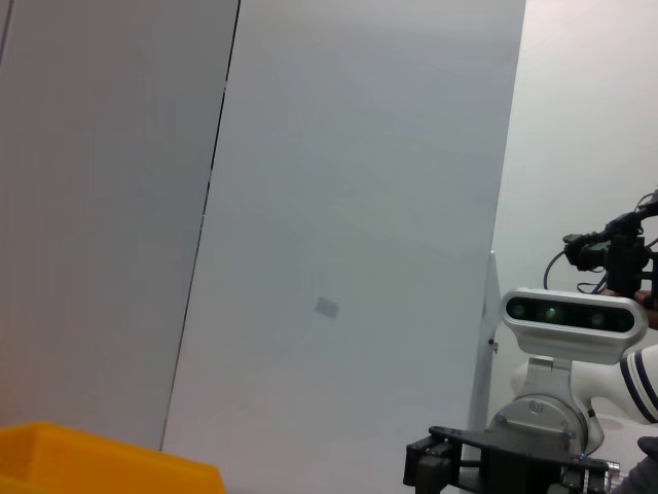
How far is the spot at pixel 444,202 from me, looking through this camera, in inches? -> 31.6
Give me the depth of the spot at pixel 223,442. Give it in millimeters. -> 827
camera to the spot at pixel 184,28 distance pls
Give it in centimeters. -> 75.6
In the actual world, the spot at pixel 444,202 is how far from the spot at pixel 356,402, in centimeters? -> 28.1
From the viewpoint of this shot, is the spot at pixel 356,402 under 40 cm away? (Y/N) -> N
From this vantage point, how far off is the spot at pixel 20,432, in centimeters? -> 54.1
